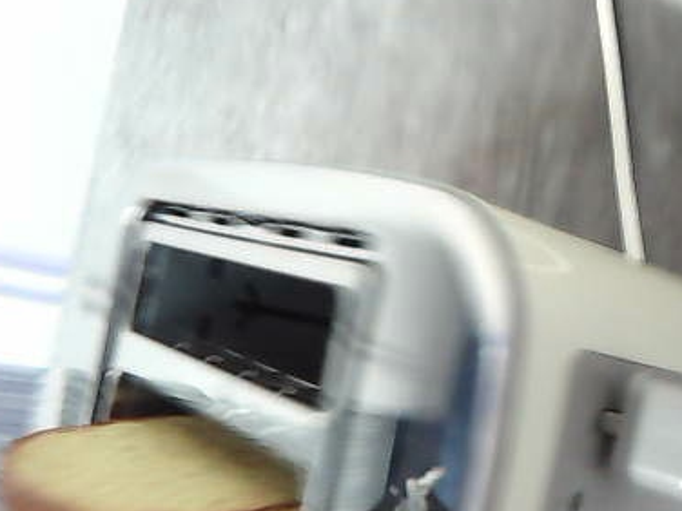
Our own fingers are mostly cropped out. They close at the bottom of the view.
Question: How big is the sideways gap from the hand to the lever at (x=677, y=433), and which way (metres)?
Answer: 0.062 to the right

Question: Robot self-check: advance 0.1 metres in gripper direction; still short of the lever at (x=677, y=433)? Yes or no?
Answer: no

